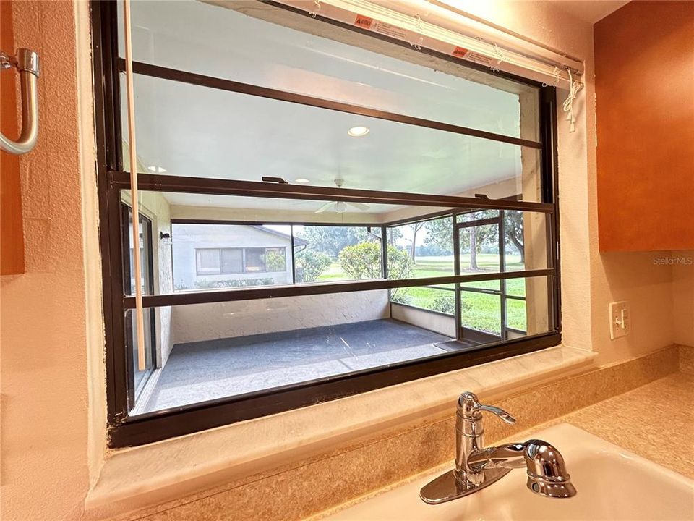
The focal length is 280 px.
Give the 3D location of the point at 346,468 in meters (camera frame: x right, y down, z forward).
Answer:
(0.00, 0.44, 0.60)

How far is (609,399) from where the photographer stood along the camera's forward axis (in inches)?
38.3

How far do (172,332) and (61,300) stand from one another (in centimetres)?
104

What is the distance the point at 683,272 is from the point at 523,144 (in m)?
0.83

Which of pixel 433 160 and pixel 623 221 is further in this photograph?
pixel 433 160

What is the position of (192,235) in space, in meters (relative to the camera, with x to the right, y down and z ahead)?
(-0.47, -0.08, 0.86)

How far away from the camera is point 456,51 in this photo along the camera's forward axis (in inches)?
29.5

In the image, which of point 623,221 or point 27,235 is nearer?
point 27,235

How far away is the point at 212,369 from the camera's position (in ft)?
4.06

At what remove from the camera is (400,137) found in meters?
1.45

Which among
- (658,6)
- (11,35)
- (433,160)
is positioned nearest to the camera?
(11,35)

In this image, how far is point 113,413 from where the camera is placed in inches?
21.3

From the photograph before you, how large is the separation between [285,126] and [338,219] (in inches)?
17.6

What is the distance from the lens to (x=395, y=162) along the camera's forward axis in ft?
5.54

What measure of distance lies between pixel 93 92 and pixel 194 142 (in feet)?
1.69

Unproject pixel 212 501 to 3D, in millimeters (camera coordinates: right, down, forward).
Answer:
(-241, 429, 507)

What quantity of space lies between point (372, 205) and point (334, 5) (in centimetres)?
51

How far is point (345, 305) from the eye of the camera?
1.88 m

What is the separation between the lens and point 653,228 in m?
0.84

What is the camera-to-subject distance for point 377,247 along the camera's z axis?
1403mm

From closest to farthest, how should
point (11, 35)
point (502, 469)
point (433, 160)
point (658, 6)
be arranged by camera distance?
1. point (11, 35)
2. point (502, 469)
3. point (658, 6)
4. point (433, 160)

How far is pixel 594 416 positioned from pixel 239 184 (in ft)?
4.02
